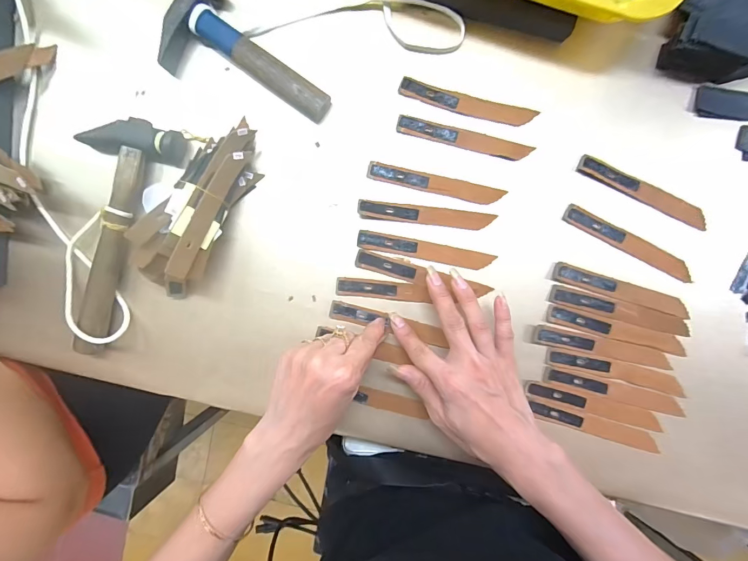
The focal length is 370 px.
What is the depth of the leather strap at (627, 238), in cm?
33.5
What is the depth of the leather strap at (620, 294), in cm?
32.8
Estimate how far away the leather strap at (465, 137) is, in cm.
33.5
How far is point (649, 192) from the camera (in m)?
0.329
